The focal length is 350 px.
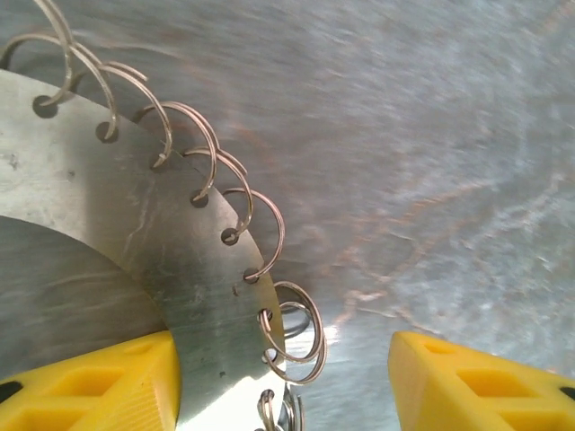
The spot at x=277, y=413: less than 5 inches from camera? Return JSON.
{"result": true}
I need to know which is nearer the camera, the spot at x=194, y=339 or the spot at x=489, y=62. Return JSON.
{"result": "spot at x=194, y=339"}
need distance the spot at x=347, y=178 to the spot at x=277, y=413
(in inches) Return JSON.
{"result_in": 2.7}
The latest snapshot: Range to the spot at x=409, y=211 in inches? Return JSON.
{"result_in": 4.6}
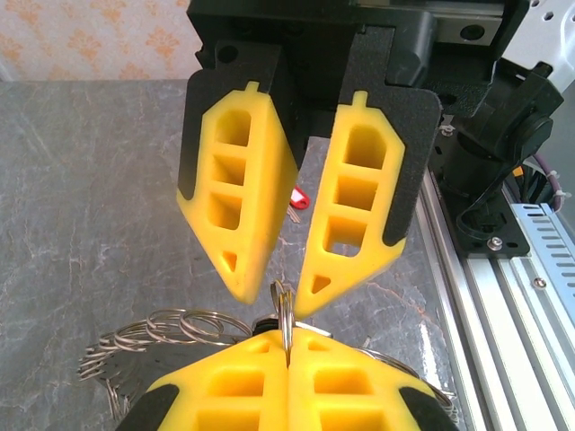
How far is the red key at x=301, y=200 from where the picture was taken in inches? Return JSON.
{"result_in": 15.8}
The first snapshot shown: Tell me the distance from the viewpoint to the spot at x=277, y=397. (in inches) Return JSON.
{"result_in": 3.8}
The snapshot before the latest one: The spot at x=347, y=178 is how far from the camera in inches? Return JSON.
{"result_in": 4.2}
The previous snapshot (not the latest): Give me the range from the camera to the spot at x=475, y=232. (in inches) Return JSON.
{"result_in": 5.2}
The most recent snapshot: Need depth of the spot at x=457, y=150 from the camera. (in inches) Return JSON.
{"result_in": 14.3}
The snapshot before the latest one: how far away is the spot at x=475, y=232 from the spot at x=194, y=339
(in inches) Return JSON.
{"result_in": 4.3}
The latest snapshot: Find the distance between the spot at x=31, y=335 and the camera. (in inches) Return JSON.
{"result_in": 12.3}
